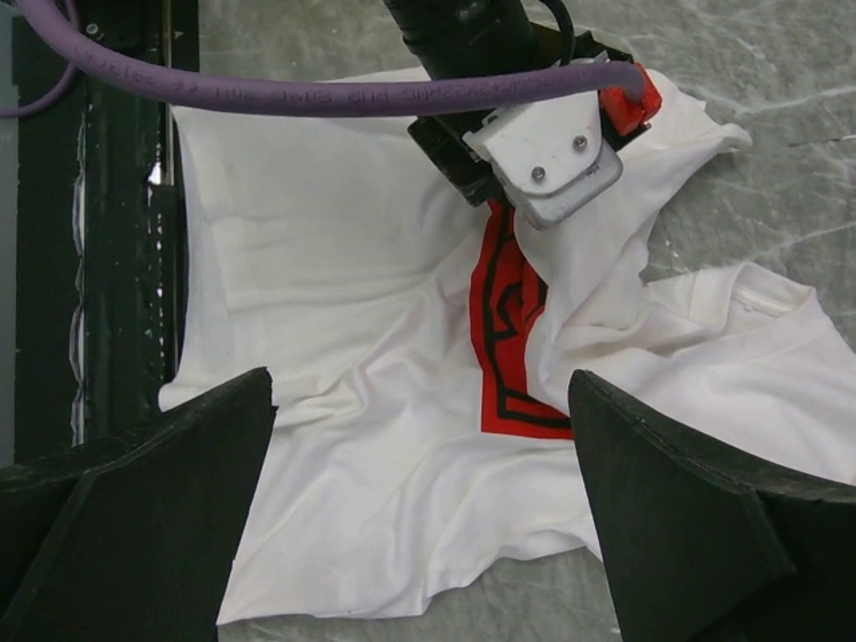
(1) how far do I still have to push forward to be even with the white cloth located at [335, 246]
In m, please. Answer in a sentence.
Solution: Along where the gripper points, the separation between its tips and the white cloth located at [335, 246] is 0.223 m.
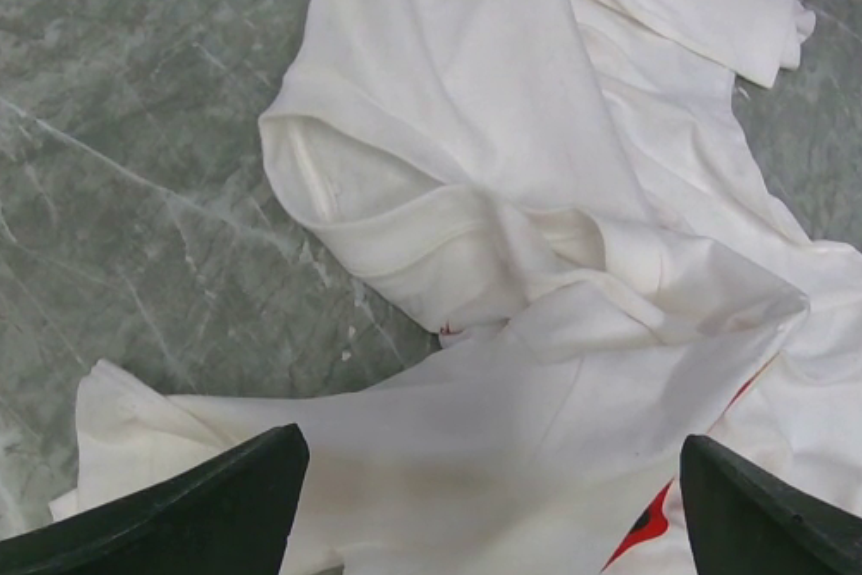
(2) how far do I still have to push forward to be even with the white cloth located at [504, 135]
In m, please. Answer in a sentence.
Solution: Along where the gripper points, the separation between its tips and the white cloth located at [504, 135] is 0.199 m.
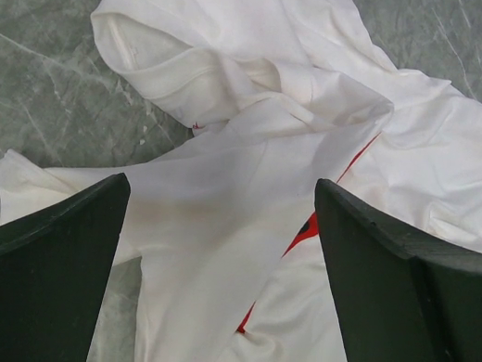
(3) how far do I still have to push forward to be even with the white cloth located at [226, 17]
In m, please. Answer in a sentence.
Solution: Along where the gripper points, the separation between its tips and the white cloth located at [226, 17] is 0.195 m.
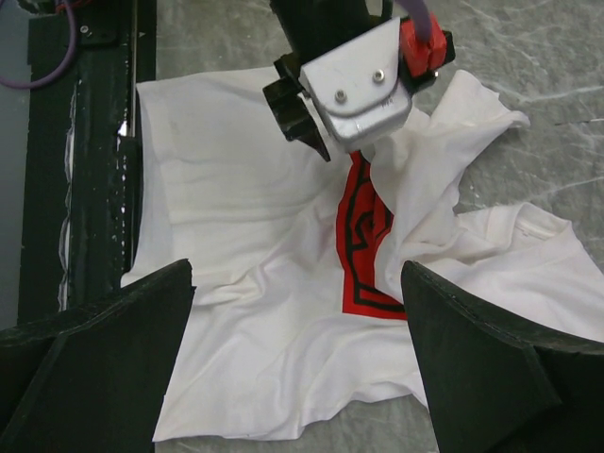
(4) how far do I still have to push forward to be even with the white cloth located at [242, 202]
In m, please. Answer in a sentence.
Solution: Along where the gripper points, the separation between its tips and the white cloth located at [242, 202] is 0.204 m.
